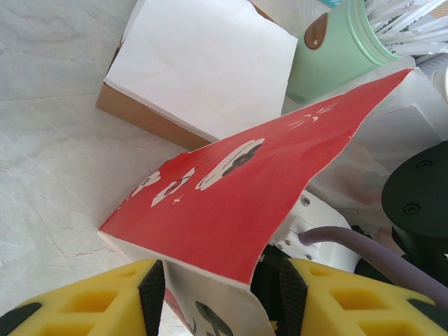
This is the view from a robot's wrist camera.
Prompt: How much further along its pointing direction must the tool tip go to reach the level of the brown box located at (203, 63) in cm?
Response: 26

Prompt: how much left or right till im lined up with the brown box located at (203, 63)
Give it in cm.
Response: left by 2

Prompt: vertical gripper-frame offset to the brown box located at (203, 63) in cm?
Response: up by 4

